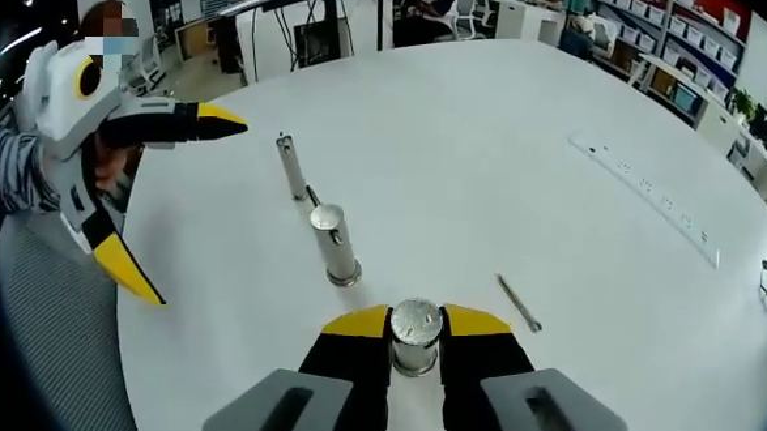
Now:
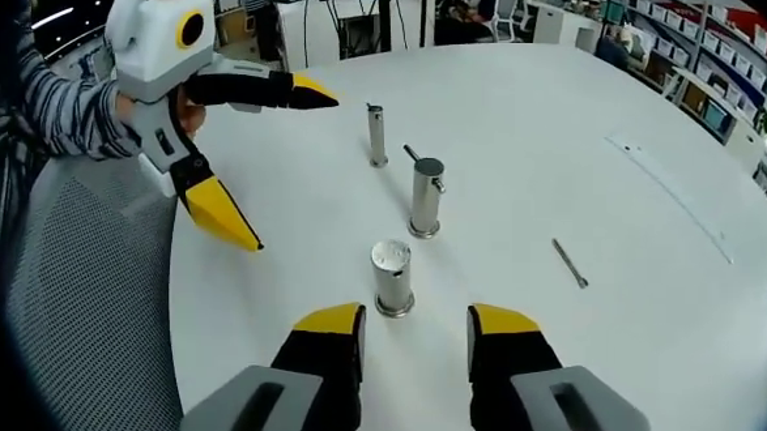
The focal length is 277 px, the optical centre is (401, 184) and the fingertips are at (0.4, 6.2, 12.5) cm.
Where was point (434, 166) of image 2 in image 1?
[332, 215]
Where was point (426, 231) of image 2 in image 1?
[346, 279]
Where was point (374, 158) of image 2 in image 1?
[294, 192]
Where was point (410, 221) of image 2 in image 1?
[327, 269]
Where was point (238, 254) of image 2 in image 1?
[155, 308]
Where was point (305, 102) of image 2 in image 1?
[215, 131]
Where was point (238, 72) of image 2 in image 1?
[144, 111]
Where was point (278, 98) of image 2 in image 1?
[189, 131]
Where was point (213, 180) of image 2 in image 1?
[114, 238]
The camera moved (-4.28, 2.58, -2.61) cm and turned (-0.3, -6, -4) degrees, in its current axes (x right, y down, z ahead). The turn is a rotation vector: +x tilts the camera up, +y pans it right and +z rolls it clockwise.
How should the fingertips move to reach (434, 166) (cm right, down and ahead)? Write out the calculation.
Same point in image 1: (332, 215)
Lens distortion: small
With the camera's turn undone = (332, 215) rotated by (0.3, 6, 4) degrees = (360, 209)
Disparity in x = 360 - 434 = -74 px
Pixels from centre = 360 - 401 = -41 px
Depth = (focal length * move right - pixels from centre * move ahead) / disparity = (277 * (-4.28) - (-41) * (-2.61)) / (-74) = (-1185.56 - 107.01) / (-74) = -1292.57 / (-74) = 17.5 cm
Right of the camera = (x - centre x) * depth / focal length = (434 - 401) * 17.5 / 277 = 2.1 cm
Down from the camera = (y - centre y) * depth / focal length = (166 - 184) * 17.5 / 277 = -1.1 cm
From the fingertips = (right, down, depth) - fingertips = (2.1, -1.1, 17.5) - (0.4, 6.2, 12.5) = (1.7, -7.3, 5.0) cm
Would the fingertips close on that exact spot? no
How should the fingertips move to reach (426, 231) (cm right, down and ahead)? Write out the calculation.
Same point in image 1: (346, 279)
Lens distortion: small
With the camera's turn undone = (346, 279) rotated by (0.3, 6, 4) degrees = (369, 273)
Disparity in x = 369 - 426 = -57 px
Pixels from centre = 369 - 401 = -32 px
Depth = (focal length * move right - pixels from centre * move ahead) / disparity = (277 * (-4.28) - (-32) * (-2.61)) / (-57) = (-1185.56 - 83.52) / (-57) = -1269.08 / (-57) = 22.3 cm
Right of the camera = (x - centre x) * depth / focal length = (426 - 401) * 22.3 / 277 = 2.0 cm
Down from the camera = (y - centre y) * depth / focal length = (231 - 184) * 22.3 / 277 = 3.8 cm
From the fingertips = (right, down, depth) - fingertips = (2.0, 3.8, 22.3) - (0.4, 6.2, 12.5) = (1.6, -2.4, 9.8) cm
Would the fingertips close on that exact spot? no
